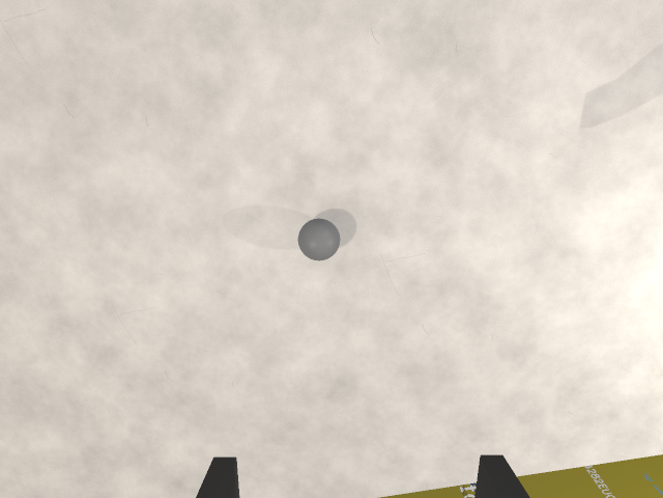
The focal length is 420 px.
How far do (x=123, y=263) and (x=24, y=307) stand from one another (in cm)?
13.4

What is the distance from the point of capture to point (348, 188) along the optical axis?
1.415 ft

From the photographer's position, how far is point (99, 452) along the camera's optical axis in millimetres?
535

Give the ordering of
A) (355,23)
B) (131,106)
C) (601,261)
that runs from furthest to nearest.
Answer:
(601,261) > (131,106) > (355,23)

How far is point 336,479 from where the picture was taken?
538 mm

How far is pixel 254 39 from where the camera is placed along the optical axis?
0.394m

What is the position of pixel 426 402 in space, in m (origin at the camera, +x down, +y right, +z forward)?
(0.183, 0.114, 0.502)

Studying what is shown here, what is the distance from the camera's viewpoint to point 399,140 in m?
0.416

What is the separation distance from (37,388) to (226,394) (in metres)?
0.230

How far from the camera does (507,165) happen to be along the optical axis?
42.1 cm

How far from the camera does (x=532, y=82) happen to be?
15.68 inches

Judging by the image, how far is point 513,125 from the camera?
0.410m

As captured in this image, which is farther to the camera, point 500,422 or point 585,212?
point 500,422

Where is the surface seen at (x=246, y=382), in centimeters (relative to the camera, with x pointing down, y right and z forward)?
(15.9, -10.2, 50.0)

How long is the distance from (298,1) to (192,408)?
0.462 m

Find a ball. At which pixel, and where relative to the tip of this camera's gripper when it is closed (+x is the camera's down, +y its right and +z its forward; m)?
[319,239], offset (-0.082, -0.020, 0.275)

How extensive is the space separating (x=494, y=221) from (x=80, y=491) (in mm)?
622

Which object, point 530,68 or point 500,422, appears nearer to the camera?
point 530,68
